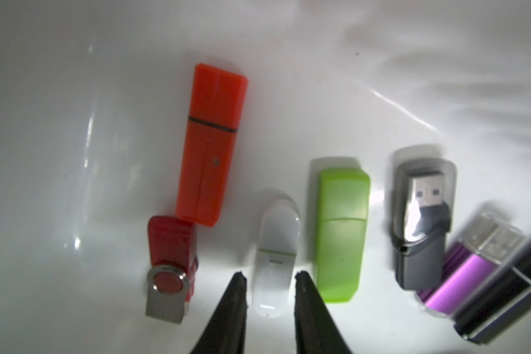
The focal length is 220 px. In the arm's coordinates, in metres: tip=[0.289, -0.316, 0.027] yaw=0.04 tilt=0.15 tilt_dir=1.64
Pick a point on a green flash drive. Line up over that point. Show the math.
Green flash drive: at (345, 183)
Spot straight below the gripper: (277, 276)
Error right in the picture ~ 0.025 m
Error up in the picture ~ 0.043 m
Picture right, in the arm's axes = (cos(yaw), sin(yaw)) = (cos(0.04), sin(0.04)) = (0.999, 0.040)
Picture up, in the arm's axes = (-sin(yaw), cos(yaw)) = (-0.040, 0.999)
Move = error right * picture right + error up * picture up = 0.025 * (0.999, 0.040) + 0.043 * (-0.040, 0.999) = (0.023, 0.044) m
New position = tip + move = (0.289, -0.316) + (0.023, 0.044) = (0.312, -0.272) m
Distance to move = sqrt(0.023**2 + 0.044**2) = 0.050 m
Already lined up (within 0.02 m)? 0.050 >= 0.02, so no
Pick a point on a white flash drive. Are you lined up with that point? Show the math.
White flash drive: at (281, 216)
Spot straight below the gripper: (277, 276)
Error right in the picture ~ 0.001 m
Error up in the picture ~ 0.028 m
Picture right, in the arm's axes = (cos(yaw), sin(yaw)) = (cos(0.04), sin(0.04)) = (0.999, 0.040)
Picture up, in the arm's axes = (-sin(yaw), cos(yaw)) = (-0.040, 0.999)
Move = error right * picture right + error up * picture up = 0.001 * (0.999, 0.040) + 0.028 * (-0.040, 0.999) = (0.000, 0.028) m
New position = tip + move = (0.289, -0.316) + (0.000, 0.028) = (0.289, -0.288) m
Distance to move = sqrt(0.000**2 + 0.028**2) = 0.028 m
Lined up (within 0.02 m)? 0.028 >= 0.02, so no
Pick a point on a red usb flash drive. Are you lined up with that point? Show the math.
Red usb flash drive: at (219, 88)
Spot straight below the gripper: (277, 276)
Error right in the picture ~ -0.019 m
Error up in the picture ~ 0.075 m
Picture right, in the arm's axes = (cos(yaw), sin(yaw)) = (cos(0.04), sin(0.04)) = (0.999, 0.040)
Picture up, in the arm's axes = (-sin(yaw), cos(yaw)) = (-0.040, 0.999)
Move = error right * picture right + error up * picture up = -0.019 * (0.999, 0.040) + 0.075 * (-0.040, 0.999) = (-0.022, 0.074) m
New position = tip + move = (0.289, -0.316) + (-0.022, 0.074) = (0.267, -0.242) m
Distance to move = sqrt((-0.022)**2 + 0.074**2) = 0.077 m
Lined up (within 0.02 m)? 0.077 >= 0.02, so no
